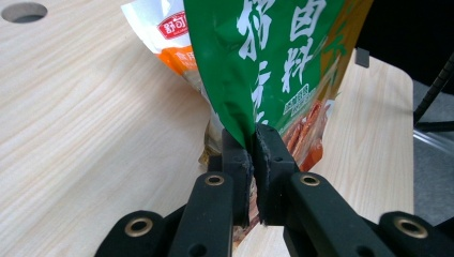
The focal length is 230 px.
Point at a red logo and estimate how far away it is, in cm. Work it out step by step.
Position in the image: (172, 27)
Opposite edges: (170, 17), (177, 35)
Size in pixels = sqrt((177 - 170)^2 + (35 - 17)^2) = 19 px
Actual size ≈ 1.9 cm
Distance = focal length * actual size / size in pixels = 230 * 1.9 / 19 = 23.0 cm
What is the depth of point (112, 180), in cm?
20.0
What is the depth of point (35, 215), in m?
0.17
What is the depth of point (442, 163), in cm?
110.5
